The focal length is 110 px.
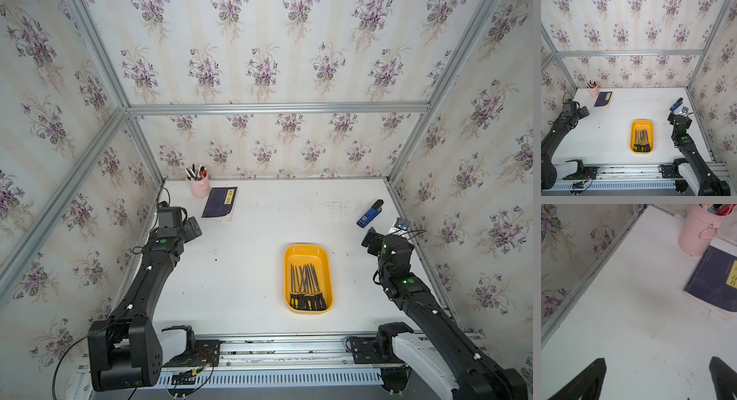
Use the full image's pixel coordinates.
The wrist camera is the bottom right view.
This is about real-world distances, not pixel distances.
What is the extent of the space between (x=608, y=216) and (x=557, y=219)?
14.2cm

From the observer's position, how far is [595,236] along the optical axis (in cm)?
32.8

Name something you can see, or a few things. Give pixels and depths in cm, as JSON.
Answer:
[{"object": "dark blue book", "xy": [716, 280], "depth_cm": 27.7}, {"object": "pink pen cup", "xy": [698, 232], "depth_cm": 25.6}]

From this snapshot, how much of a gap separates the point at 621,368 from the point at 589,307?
15.1 centimetres

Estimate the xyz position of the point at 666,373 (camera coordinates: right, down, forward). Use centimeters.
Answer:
(6.0, 14.2, 22.6)

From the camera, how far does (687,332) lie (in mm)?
249

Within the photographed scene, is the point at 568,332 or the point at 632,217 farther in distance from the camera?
the point at 632,217

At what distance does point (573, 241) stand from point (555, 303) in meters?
0.15

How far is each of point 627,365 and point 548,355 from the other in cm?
16.2

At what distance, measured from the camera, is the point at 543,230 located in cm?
23.1

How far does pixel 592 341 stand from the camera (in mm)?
260

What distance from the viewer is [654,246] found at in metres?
0.34

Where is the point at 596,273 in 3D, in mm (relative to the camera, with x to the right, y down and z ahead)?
(-115, -75, 339)

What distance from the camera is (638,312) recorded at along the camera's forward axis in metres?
0.27

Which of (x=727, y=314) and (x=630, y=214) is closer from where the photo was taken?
(x=727, y=314)

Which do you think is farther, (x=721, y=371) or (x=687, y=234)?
(x=687, y=234)

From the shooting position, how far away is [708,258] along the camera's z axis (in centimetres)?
30.8

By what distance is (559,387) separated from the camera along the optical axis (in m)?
0.24
